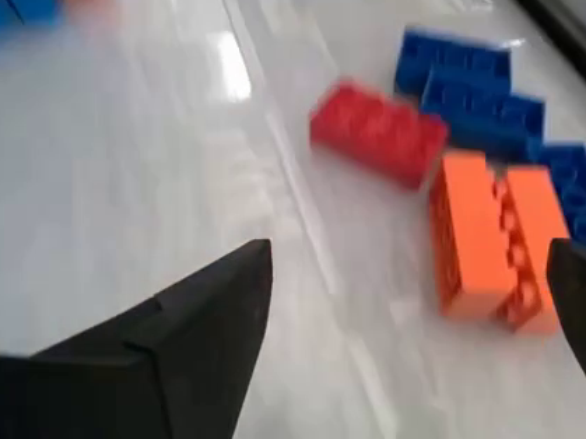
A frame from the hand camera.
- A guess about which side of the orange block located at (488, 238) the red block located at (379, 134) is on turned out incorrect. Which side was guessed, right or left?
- Right
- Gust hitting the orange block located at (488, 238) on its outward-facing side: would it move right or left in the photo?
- Left
